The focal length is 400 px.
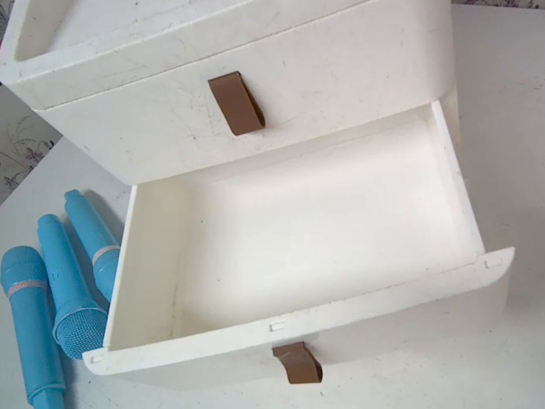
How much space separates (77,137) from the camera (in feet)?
0.948

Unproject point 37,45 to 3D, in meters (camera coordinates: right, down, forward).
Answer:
(-0.141, -0.091, 0.286)

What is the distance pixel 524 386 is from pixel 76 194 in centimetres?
57.3

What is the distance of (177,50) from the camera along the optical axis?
0.229 meters

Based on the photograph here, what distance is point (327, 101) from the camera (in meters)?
0.246

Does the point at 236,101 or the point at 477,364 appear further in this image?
the point at 477,364

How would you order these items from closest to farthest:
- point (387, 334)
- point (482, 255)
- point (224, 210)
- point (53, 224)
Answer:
point (482, 255)
point (387, 334)
point (224, 210)
point (53, 224)

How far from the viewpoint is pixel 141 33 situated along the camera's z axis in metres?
0.229

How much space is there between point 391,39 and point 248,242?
0.630 feet

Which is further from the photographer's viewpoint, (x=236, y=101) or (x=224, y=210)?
(x=224, y=210)

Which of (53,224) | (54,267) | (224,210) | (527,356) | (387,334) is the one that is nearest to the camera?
(387,334)

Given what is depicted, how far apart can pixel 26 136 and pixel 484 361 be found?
784mm

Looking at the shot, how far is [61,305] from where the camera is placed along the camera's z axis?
467mm

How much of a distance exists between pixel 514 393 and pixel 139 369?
26.5 cm

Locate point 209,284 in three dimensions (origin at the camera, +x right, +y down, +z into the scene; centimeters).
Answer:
(-4.8, 6.2, 34.1)

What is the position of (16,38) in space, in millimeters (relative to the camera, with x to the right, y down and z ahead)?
(-148, -92, 278)

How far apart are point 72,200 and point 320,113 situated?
43.9cm

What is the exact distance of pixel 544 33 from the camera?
0.424 meters

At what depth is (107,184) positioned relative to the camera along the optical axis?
2.034ft

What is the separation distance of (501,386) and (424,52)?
0.239 meters

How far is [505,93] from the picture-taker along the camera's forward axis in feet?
1.337

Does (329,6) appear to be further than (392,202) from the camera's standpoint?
No

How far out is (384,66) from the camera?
0.730ft
